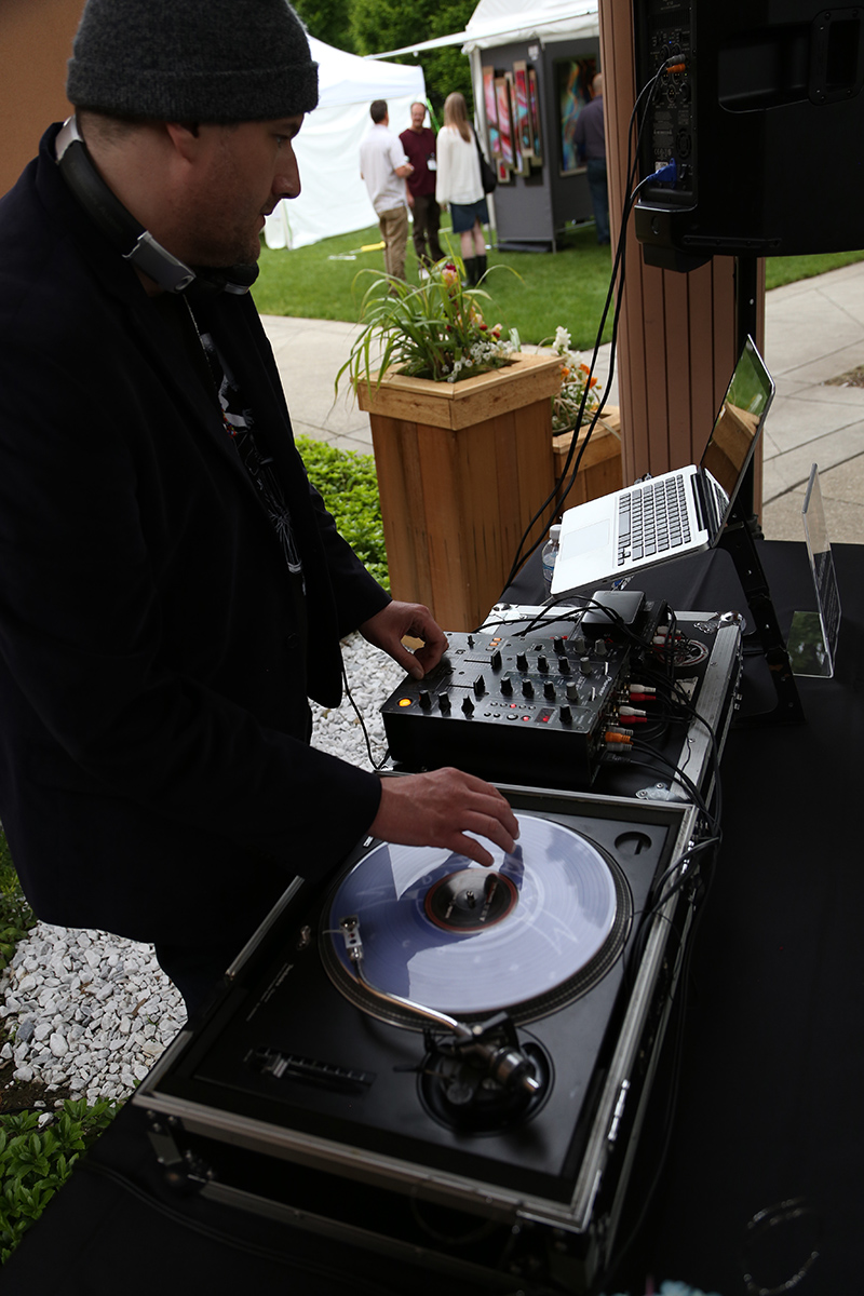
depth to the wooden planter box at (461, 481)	312.9 cm
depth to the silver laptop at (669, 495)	201.3 cm
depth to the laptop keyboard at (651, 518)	193.1 cm
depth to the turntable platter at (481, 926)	135.1 cm
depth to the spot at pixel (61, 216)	137.2 cm
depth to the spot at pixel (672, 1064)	135.8 cm
